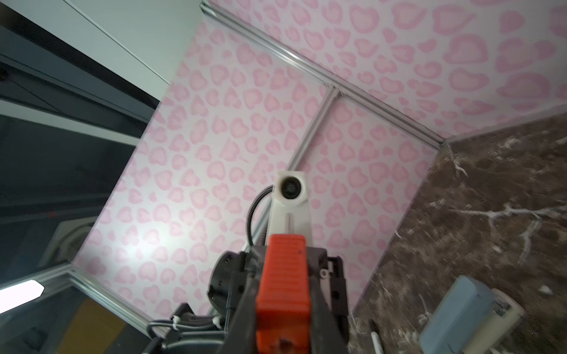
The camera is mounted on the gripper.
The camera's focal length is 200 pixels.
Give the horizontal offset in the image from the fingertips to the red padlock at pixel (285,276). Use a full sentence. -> The off-center distance of the red padlock from the gripper centerline is 0.1 inches to the right.
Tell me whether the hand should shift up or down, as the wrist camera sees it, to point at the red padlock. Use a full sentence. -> In this camera frame, the fingers aim at the red padlock once they move up.
